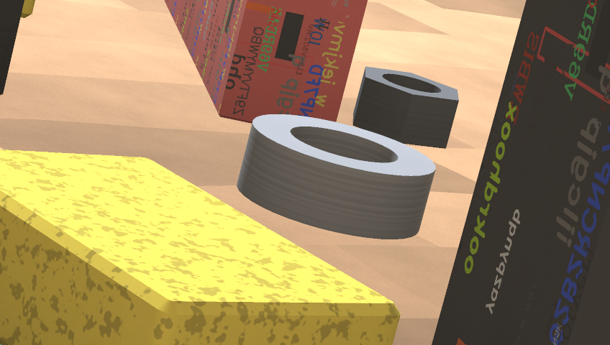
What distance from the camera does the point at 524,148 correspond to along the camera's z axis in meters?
0.574

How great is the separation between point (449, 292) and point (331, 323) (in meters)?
0.075

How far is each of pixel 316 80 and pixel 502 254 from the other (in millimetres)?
264

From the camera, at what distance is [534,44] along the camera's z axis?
1.894 ft

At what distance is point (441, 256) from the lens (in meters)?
0.732

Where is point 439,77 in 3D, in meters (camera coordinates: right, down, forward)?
(0.051, -0.036, 0.992)

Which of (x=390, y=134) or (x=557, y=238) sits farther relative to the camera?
(x=390, y=134)

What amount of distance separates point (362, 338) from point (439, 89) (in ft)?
1.150

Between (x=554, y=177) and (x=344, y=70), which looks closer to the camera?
(x=554, y=177)

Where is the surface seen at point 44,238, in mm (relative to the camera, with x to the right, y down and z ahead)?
(-53, 13, 532)

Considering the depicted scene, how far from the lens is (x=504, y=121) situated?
1.919ft

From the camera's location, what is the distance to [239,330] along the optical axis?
513mm

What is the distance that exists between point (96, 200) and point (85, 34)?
13.78 inches

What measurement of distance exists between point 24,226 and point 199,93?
0.324 meters

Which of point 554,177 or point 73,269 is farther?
point 554,177

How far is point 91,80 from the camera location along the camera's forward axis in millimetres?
837

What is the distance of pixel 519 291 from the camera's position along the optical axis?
567 mm

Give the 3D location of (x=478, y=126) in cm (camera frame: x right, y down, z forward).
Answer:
(6.1, -1.6, 92.0)

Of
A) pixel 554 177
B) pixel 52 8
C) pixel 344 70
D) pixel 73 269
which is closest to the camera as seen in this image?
pixel 73 269

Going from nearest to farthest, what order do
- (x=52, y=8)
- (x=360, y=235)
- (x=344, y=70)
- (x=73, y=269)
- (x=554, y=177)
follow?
(x=73, y=269)
(x=554, y=177)
(x=360, y=235)
(x=344, y=70)
(x=52, y=8)

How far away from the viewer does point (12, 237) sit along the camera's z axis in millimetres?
541

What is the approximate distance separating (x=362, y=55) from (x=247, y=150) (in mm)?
256

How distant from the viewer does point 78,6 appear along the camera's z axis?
0.950 meters
